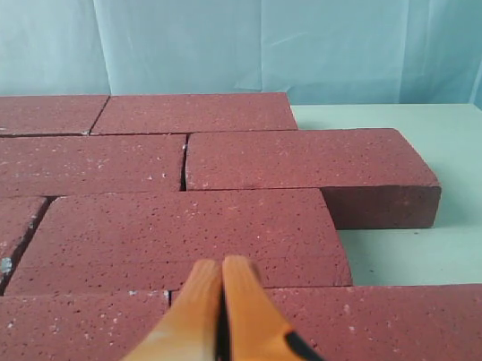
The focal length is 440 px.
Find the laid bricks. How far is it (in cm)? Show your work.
Location: (183, 234)
Edges: (31, 245), (338, 236)
Span in pixels = sqrt((338 - 31)^2 + (245 - 236)^2) = 307 px
Physical span: about 23.7 cm
Distance = focal length * physical span / span in pixels = 440 * 23.7 / 307 = 34.0 cm
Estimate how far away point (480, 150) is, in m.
0.563
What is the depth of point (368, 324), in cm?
27.3
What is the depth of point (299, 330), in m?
0.269
